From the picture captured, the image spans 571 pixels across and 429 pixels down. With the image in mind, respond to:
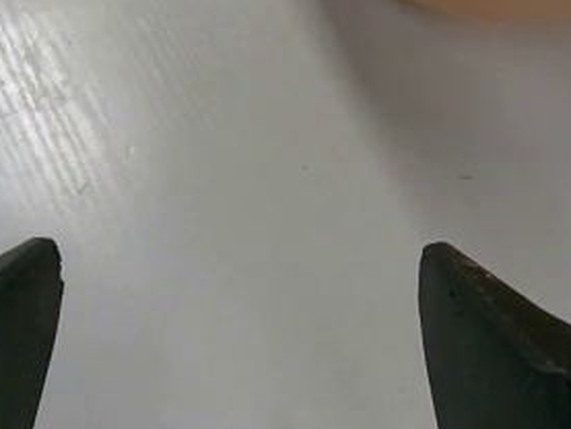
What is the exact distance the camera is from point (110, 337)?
0.306 metres

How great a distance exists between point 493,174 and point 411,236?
4.8 centimetres

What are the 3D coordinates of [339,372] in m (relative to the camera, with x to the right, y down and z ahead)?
(0.021, 0.062, 0.325)

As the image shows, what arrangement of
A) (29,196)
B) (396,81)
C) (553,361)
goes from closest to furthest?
(553,361) → (29,196) → (396,81)

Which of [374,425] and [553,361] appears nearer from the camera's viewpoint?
[553,361]

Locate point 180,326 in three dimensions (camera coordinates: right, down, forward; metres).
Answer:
(-0.040, 0.042, 0.312)

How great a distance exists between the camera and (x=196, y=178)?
0.322 m

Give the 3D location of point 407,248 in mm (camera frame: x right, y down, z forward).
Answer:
(50, 14, 338)

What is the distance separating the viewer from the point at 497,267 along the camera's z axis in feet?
1.135

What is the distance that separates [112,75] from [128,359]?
0.364 ft

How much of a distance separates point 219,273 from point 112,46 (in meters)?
0.100

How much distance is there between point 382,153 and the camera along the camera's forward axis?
1.119 ft

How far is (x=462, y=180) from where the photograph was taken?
0.348 metres

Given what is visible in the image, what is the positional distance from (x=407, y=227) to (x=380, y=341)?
48 mm

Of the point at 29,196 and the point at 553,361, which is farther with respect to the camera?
the point at 29,196

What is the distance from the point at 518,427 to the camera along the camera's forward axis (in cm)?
9.4

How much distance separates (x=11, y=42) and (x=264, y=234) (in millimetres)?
125

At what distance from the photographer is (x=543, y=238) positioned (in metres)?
0.352

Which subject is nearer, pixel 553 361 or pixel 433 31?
pixel 553 361

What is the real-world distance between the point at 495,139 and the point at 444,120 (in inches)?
0.98

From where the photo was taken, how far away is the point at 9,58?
12.23 inches

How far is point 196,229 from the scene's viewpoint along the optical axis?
319 millimetres

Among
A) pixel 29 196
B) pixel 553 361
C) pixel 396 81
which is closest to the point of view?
pixel 553 361
